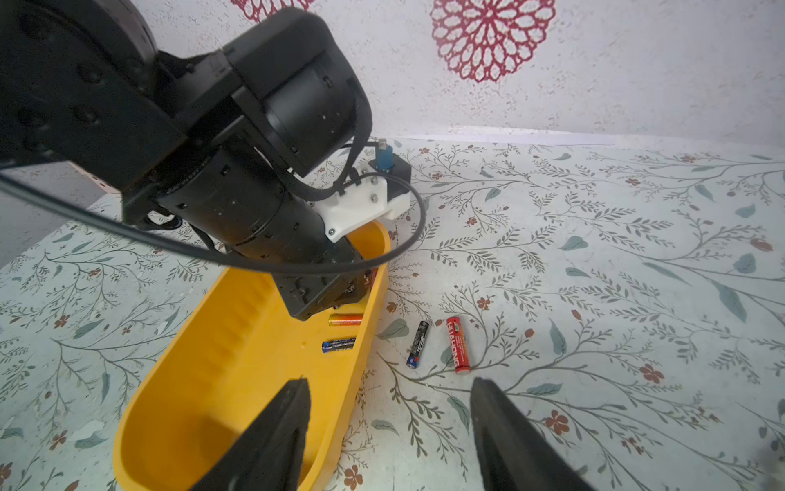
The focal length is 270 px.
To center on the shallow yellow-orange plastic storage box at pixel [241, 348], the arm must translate left.
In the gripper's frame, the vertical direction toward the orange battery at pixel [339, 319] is down.
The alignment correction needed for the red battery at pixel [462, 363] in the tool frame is 63 mm right and 110 mm down.
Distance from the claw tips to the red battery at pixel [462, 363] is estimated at 166 mm.
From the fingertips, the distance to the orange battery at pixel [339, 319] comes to 203 mm.
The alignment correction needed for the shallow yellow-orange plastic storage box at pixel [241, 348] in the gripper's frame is 157 mm left and 136 mm down.
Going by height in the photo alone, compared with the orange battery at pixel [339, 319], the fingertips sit lower.
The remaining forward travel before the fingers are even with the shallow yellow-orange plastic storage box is 147 mm.
